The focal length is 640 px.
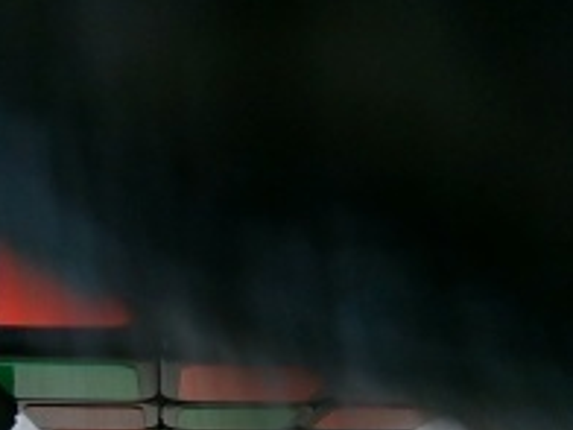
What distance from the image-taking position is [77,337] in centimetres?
7.1

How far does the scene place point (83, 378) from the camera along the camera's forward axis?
73 mm

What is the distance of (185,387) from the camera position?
76 millimetres

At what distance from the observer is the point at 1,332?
70mm

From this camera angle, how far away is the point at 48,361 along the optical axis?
0.07 meters

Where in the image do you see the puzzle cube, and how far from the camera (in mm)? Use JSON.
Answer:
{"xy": [176, 399], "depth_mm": 78}
